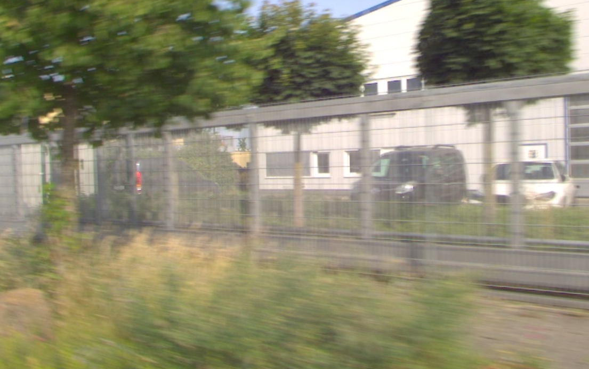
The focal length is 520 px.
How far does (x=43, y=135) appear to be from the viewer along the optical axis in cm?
514

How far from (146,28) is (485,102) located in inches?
136

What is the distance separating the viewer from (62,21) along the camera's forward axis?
366 centimetres

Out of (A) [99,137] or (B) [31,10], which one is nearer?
(B) [31,10]

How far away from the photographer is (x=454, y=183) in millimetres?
5683

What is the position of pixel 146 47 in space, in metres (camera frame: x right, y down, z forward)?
(-1.11, -1.00, 4.01)

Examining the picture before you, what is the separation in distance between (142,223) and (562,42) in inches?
267

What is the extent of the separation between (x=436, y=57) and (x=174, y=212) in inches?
177

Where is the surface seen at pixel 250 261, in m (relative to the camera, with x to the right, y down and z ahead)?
(-0.58, 1.00, 7.13)

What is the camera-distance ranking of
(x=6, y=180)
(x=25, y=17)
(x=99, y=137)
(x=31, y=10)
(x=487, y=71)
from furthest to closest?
(x=6, y=180)
(x=487, y=71)
(x=99, y=137)
(x=25, y=17)
(x=31, y=10)

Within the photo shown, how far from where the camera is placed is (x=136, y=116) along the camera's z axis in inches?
195

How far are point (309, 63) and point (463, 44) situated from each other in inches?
94.1

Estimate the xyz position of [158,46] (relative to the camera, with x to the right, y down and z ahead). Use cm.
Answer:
(-102, -100, 397)

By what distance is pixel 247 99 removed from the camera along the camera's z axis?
5168mm

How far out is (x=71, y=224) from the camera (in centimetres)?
474

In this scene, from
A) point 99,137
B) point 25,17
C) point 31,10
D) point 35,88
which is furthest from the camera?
point 99,137

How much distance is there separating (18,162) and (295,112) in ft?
22.7

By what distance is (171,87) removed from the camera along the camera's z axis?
4642 millimetres

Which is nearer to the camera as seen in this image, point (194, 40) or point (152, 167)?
point (194, 40)

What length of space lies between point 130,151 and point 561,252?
6409mm

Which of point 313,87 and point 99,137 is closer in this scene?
point 99,137

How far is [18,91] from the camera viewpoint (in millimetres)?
4156

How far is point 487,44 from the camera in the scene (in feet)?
21.2
